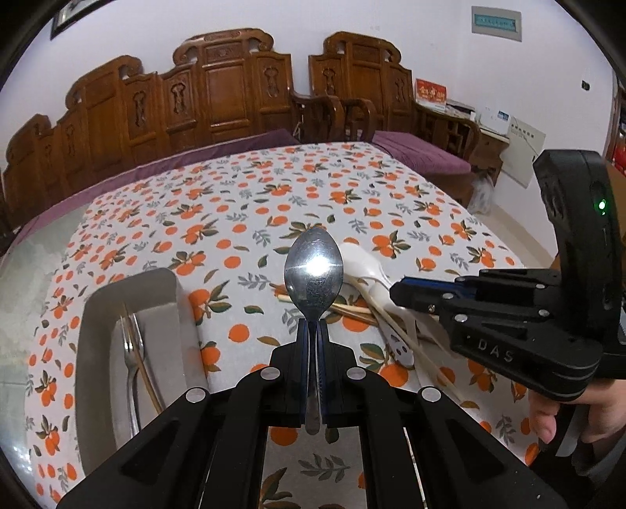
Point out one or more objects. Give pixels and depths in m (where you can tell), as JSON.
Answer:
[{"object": "fork", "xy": [131, 352], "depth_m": 0.188}, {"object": "chopstick", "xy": [145, 376], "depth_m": 0.166}, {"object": "metal spoon", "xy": [314, 270], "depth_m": 0.129}, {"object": "steel tray", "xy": [92, 345]}]

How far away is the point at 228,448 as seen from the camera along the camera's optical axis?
4.6 cm

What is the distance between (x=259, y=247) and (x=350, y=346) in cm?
17.3

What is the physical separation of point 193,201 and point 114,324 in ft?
0.895

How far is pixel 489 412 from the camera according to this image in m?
0.155

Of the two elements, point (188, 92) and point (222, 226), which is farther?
point (188, 92)

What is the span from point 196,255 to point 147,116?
113.0 cm

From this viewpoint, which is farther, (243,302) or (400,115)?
(400,115)

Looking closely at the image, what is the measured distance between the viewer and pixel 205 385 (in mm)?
173

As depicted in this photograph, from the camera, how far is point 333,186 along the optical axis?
43.9 centimetres

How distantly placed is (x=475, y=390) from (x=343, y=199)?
349 mm

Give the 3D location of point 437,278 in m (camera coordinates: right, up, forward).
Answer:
(0.160, -0.015, 0.280)

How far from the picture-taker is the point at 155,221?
35.6cm

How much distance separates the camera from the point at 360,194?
423 mm

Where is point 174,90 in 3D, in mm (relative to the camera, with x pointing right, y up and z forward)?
(-691, 878, 810)

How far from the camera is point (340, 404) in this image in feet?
0.224

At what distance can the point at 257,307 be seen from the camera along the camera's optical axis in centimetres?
24.4

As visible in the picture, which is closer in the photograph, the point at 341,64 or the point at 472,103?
the point at 341,64
